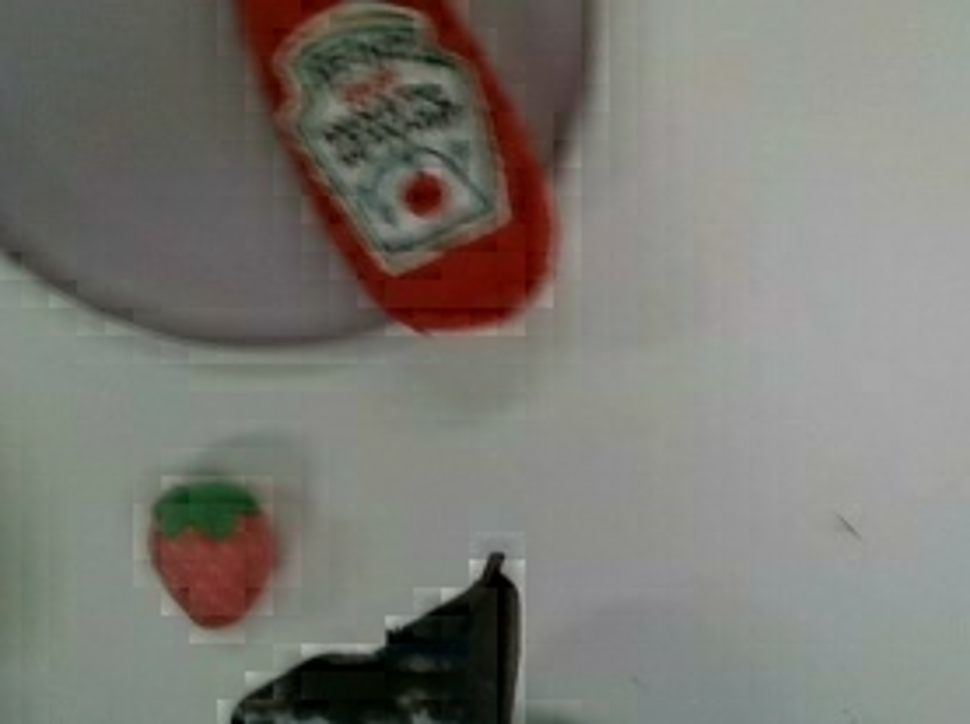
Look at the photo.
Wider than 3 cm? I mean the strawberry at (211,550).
Yes
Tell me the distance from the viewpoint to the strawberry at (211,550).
Approx. 372 mm
